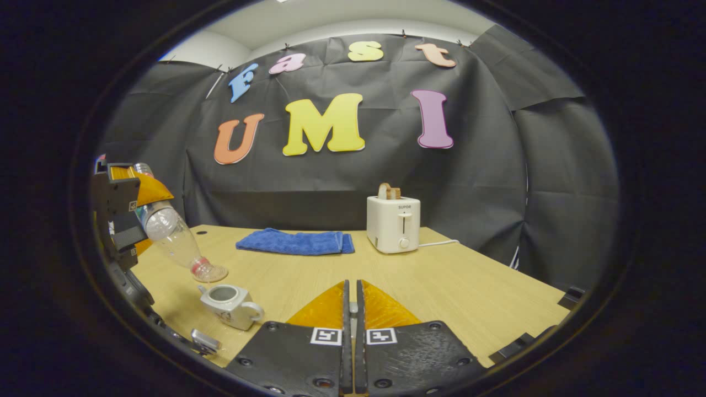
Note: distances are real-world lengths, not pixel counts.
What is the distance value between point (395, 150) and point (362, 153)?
0.424 feet

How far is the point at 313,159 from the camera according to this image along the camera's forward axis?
28.50 inches

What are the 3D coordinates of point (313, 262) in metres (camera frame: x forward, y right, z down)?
(0.446, -0.095, 0.136)

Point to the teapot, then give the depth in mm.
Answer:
[229,306], 146 mm

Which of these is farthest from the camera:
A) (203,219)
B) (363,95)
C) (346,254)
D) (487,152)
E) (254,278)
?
(203,219)

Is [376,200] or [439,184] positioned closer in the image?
[376,200]

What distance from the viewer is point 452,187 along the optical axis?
0.660 meters

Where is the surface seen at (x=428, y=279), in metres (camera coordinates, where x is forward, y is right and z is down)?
(0.325, 0.160, 0.149)

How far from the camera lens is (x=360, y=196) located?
72.4cm

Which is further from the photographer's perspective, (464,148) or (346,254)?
(464,148)

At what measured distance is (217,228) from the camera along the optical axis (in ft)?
2.469

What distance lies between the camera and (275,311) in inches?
8.98

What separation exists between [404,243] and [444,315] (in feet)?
0.944

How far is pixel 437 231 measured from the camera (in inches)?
28.56

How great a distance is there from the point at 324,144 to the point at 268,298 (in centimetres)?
67.1

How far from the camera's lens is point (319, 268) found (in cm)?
40.9

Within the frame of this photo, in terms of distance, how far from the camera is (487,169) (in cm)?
57.8

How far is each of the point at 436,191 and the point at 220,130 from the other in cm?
122.0
